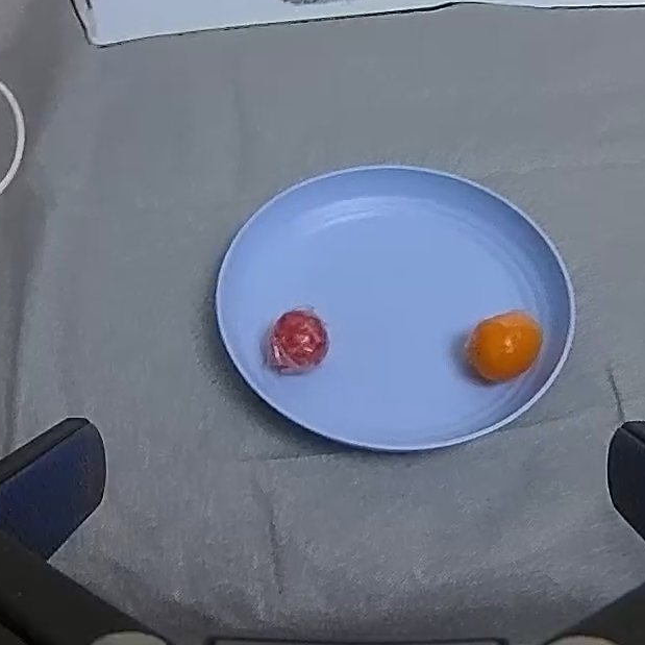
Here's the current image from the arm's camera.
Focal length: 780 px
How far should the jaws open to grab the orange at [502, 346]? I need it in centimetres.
4.2 centimetres
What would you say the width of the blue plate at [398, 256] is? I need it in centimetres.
19.8 centimetres
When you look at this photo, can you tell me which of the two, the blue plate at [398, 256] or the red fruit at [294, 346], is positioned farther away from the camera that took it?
the blue plate
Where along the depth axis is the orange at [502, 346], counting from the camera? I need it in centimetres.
40.1 centimetres
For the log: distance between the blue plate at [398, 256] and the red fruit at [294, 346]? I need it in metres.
0.097 metres
